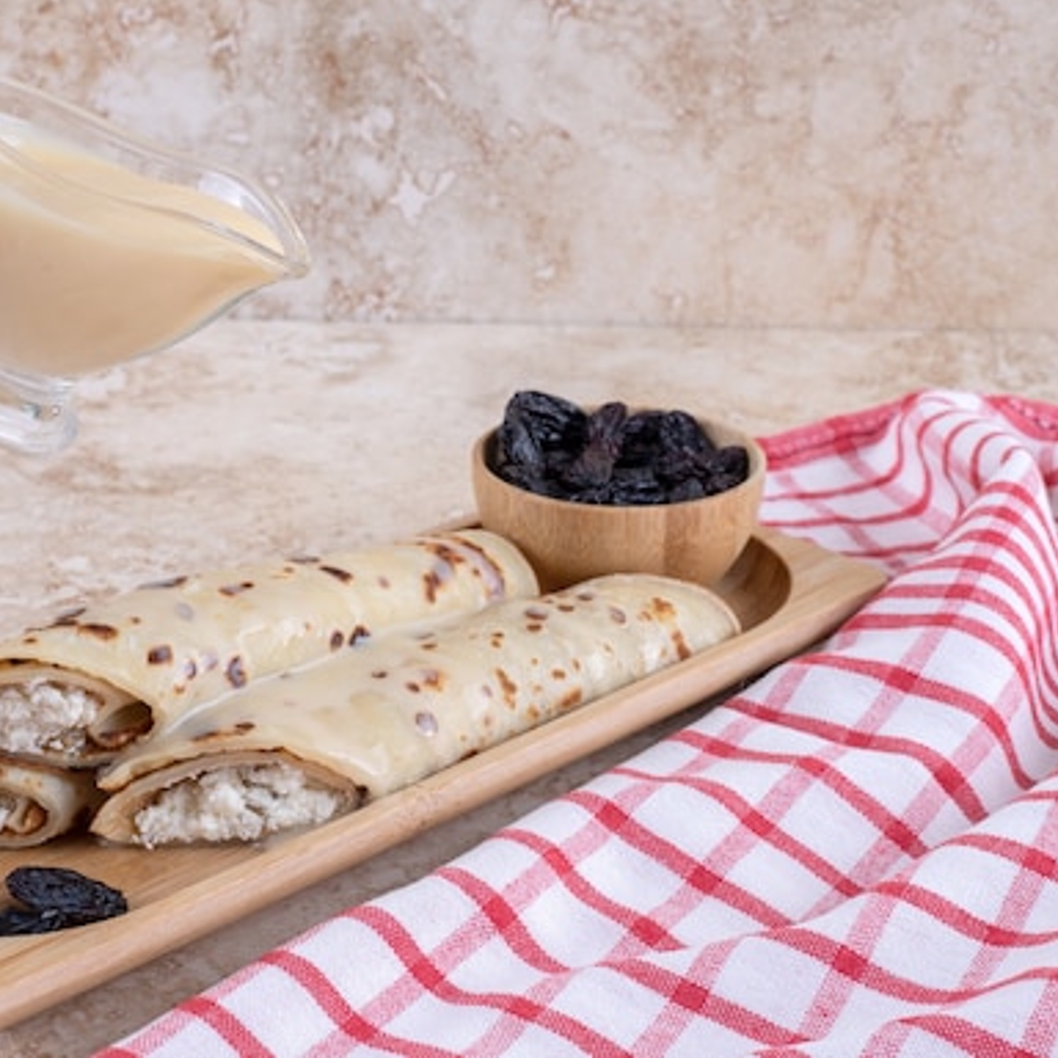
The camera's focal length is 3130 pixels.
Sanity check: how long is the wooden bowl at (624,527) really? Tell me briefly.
Roughly 7 centimeters at its longest.
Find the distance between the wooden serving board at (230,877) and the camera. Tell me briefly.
Approximately 67 centimeters.
